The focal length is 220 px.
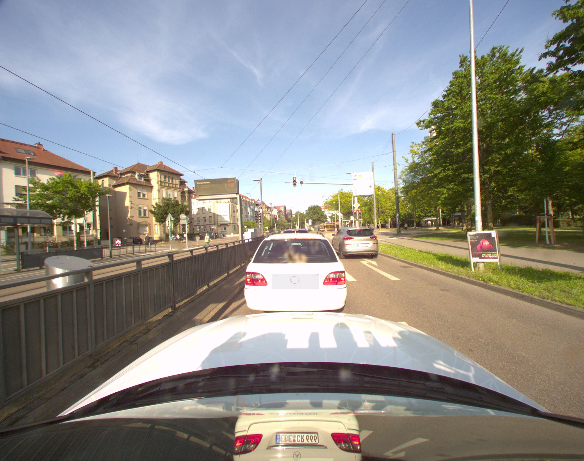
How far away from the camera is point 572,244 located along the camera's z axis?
10643 millimetres

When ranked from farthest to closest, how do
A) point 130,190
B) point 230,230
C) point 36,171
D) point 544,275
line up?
point 230,230 → point 130,190 → point 36,171 → point 544,275

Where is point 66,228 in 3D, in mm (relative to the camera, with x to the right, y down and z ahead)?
(-35953, -167, 34220)

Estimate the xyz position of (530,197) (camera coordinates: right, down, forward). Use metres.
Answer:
(12.09, -1.60, 11.25)

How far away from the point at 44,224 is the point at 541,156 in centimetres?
2466

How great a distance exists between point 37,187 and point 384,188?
59.0 m

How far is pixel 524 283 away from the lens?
198 inches

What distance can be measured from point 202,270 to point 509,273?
25.8 feet

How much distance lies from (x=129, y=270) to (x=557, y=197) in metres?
22.3

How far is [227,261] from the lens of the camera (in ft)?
21.3

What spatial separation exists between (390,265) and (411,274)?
182cm

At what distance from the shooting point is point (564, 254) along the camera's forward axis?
7751 mm

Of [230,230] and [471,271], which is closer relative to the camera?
[471,271]

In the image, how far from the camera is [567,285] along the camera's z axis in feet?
14.9

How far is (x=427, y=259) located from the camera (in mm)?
8915

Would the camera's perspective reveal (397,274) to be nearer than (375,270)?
Yes

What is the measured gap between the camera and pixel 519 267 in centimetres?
630

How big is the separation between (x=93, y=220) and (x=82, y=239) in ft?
11.5

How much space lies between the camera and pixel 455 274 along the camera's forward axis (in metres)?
6.51

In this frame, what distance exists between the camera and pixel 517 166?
528 inches

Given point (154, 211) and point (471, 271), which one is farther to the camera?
point (154, 211)

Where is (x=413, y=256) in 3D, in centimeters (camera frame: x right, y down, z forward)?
(527, 123, 984)

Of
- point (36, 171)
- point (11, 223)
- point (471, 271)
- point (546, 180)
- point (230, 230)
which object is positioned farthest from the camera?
point (230, 230)
